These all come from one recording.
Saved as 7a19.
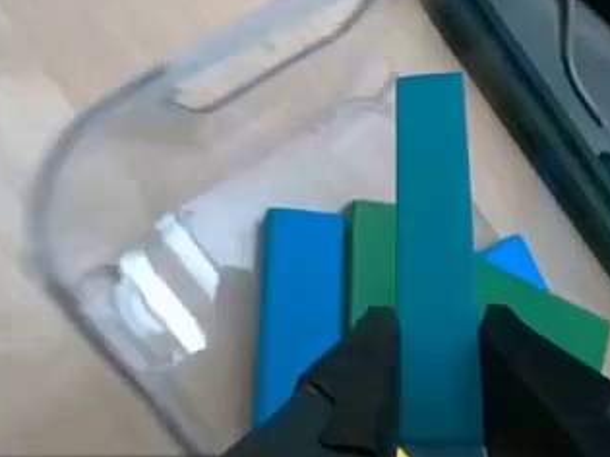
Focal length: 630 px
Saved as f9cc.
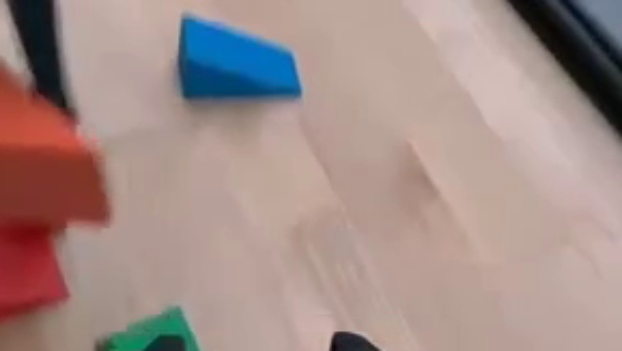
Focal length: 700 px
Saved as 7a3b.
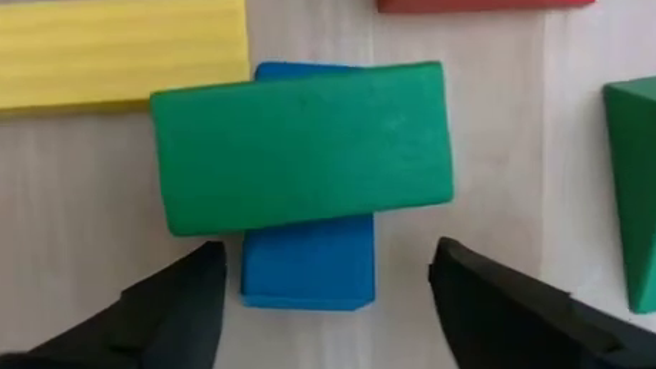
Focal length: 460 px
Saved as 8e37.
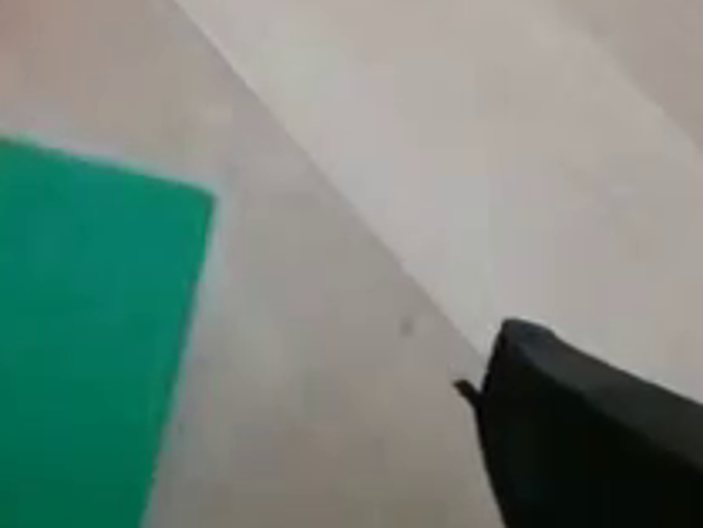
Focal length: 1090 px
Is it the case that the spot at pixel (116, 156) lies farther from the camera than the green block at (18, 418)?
yes
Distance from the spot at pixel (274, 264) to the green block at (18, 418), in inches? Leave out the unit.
2.0
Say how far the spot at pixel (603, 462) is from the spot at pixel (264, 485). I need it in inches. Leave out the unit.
2.6
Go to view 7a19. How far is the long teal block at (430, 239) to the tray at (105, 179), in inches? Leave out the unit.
6.5
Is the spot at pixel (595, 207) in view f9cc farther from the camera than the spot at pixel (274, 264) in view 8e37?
yes
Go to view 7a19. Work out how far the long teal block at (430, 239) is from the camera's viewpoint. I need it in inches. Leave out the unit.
4.2
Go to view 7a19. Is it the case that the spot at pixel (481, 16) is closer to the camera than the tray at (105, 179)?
no
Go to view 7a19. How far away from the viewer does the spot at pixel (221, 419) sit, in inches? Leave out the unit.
9.1
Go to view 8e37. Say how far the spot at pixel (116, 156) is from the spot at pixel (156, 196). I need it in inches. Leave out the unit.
1.2
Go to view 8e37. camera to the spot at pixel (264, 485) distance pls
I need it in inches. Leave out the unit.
5.9
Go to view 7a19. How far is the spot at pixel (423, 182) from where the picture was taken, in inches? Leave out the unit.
4.4
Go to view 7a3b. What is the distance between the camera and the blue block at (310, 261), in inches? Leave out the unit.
4.0
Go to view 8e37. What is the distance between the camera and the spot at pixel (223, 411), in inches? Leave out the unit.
5.9
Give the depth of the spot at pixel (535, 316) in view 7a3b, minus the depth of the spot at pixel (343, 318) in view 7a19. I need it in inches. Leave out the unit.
-6.4
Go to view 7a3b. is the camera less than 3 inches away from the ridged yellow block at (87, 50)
no
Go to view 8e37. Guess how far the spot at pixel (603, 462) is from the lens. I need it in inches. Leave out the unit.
3.7
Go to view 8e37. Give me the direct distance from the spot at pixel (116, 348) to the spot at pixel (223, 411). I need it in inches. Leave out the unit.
1.3
